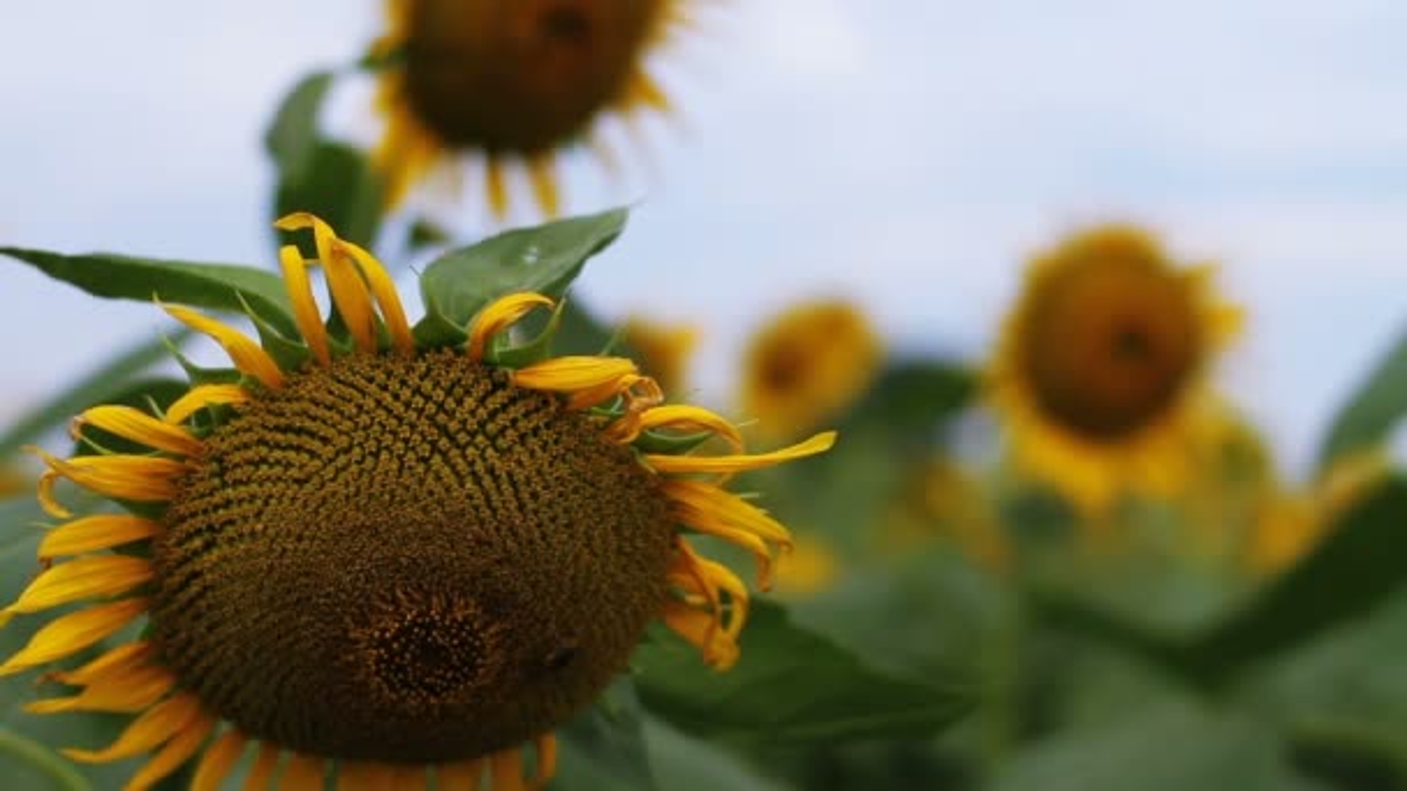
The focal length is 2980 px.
Query: Say how far the curled petal located at (137, 429) is from the dark center disc located at (408, 560). [metres]
Result: about 0.10 meters
Query: Say how far the yellow petal located at (741, 461) is from the sunflower located at (1109, 366). [metres]
Result: about 1.36 meters
Query: What does the dark center disc located at (408, 560) measure across? [metres]
Result: about 0.16 meters
Query: The sunflower located at (1109, 366) vs the yellow petal located at (741, 461), which is nearer the lens?
Result: the yellow petal
